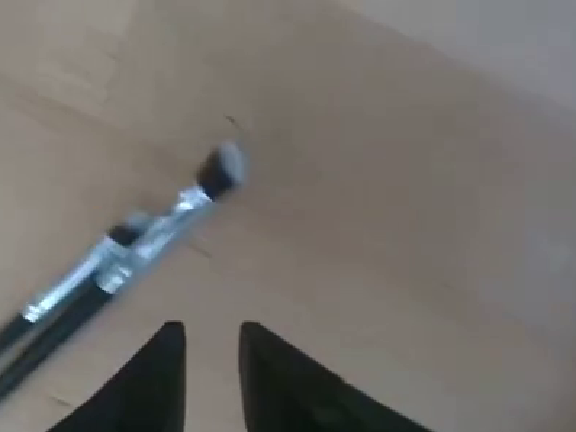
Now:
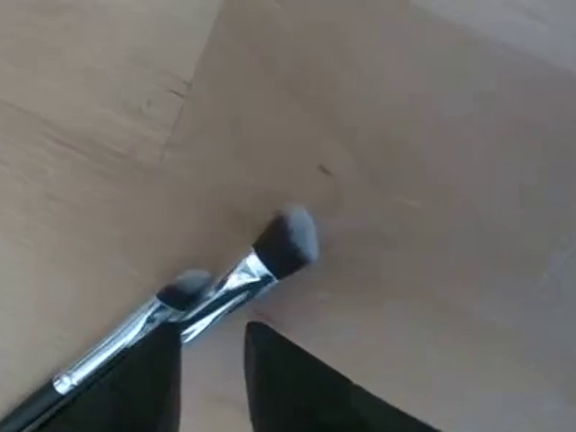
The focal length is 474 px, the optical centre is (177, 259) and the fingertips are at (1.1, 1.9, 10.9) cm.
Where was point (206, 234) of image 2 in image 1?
[141, 175]
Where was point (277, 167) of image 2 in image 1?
[195, 117]
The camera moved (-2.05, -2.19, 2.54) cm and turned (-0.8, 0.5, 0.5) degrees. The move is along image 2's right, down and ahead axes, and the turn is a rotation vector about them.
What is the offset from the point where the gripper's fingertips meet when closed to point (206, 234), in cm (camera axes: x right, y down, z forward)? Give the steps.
Match in image 1: (141, 175)
Lens distortion: small
Without the rotation = (141, 175) rotated by (0.8, -0.5, -0.5) degrees = (136, 168)
Disparity in x = 136 - 206 = -70 px
Pixels from centre = 136 - 177 = -41 px
Depth = (focal length × move right - pixels from centre × move ahead) / disparity = (474 × (-2.05) - (-41) × 2.54) / (-70) = (-971.7 - (-104.14)) / (-70) = -867.56 / (-70) = 12.4 cm
Right of the camera = (x - centre x) × depth / focal length = (206 - 177) × 12.4 / 474 = 0.8 cm
Down from the camera = (y - centre y) × depth / focal length = (234 - 259) × 12.4 / 474 = -0.7 cm
Offset = (right, down, depth) - fingertips = (0.8, -0.7, 12.4) - (1.1, 1.9, 10.9) = (-0.3, -2.6, 1.5) cm
If I closed now, would that point be between the fingertips? no
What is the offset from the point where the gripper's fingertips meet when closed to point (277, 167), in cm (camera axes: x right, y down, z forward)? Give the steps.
Match in image 1: (195, 117)
Lens distortion: small
Without the rotation = (195, 117) rotated by (0.8, -0.5, -0.5) degrees = (190, 110)
Disparity in x = 190 - 277 = -87 px
Pixels from centre = 190 - 177 = 13 px
Depth = (focal length × move right - pixels from centre × move ahead) / disparity = (474 × (-2.05) - 13 × 2.54) / (-87) = (-971.7 - 33.02) / (-87) = -1004.72 / (-87) = 11.5 cm
Right of the camera = (x - centre x) × depth / focal length = (277 - 177) × 11.5 / 474 = 2.4 cm
Down from the camera = (y - centre y) × depth / focal length = (167 - 259) × 11.5 / 474 = -2.2 cm
Offset = (right, down, depth) - fingertips = (2.4, -2.2, 11.5) - (1.1, 1.9, 10.9) = (1.3, -4.1, 0.6) cm
If I closed now, would that point be between the fingertips? no
